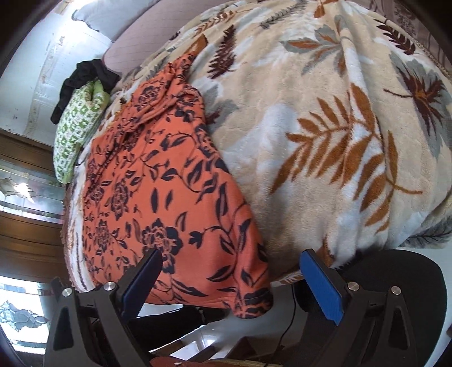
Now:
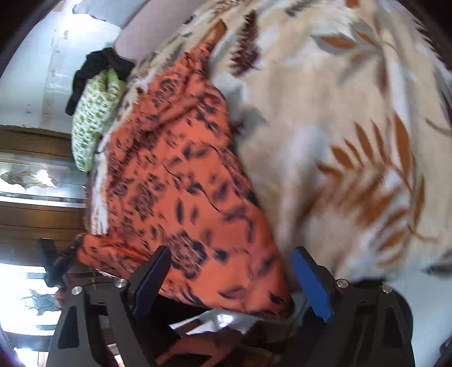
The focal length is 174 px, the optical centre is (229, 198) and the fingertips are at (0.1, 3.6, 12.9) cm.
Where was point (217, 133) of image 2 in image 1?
[193, 123]
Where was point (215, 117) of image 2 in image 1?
[192, 110]
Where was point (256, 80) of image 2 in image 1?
[230, 78]
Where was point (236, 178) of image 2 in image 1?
[210, 157]
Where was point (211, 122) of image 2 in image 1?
[188, 114]
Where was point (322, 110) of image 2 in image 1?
[289, 93]
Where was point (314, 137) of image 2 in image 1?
[282, 113]
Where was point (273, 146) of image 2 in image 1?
[244, 126]
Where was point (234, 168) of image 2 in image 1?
[208, 149]
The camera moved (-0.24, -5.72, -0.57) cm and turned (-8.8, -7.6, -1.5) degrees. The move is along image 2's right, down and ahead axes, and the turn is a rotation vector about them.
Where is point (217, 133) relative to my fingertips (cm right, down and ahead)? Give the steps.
Same point in image 1: (193, 123)
Lens distortion: too large to triangulate
Depth by eye ≈ 19.9 cm
Right of the camera ≈ -1.5 cm
Down from the camera ≈ -7.8 cm
Offset = (right, down, depth) - fingertips = (-1.5, -7.8, 19.9) - (0.1, 3.6, 12.9) = (-1.6, -11.4, 7.0) cm
Is that point where the fingertips would close? no
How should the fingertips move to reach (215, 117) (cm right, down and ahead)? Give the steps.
Same point in image 1: (192, 110)
Lens distortion: too large to triangulate
Depth by eye ≈ 21.5 cm
Right of the camera ≈ -1.9 cm
Down from the camera ≈ -10.9 cm
Offset = (right, down, depth) - fingertips = (-1.9, -10.9, 21.5) - (0.1, 3.6, 12.9) = (-2.0, -14.5, 8.6) cm
Is that point where the fingertips would close? no
